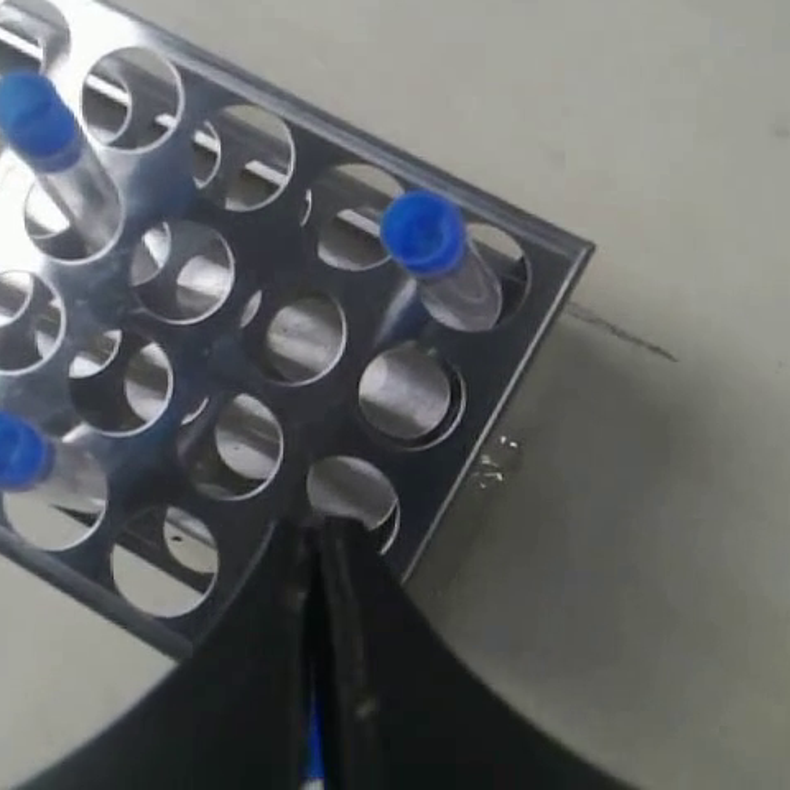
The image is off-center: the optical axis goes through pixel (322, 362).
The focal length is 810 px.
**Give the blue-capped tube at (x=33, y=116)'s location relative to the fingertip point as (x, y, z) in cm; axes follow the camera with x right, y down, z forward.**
(-4.7, -7.2, 1.5)

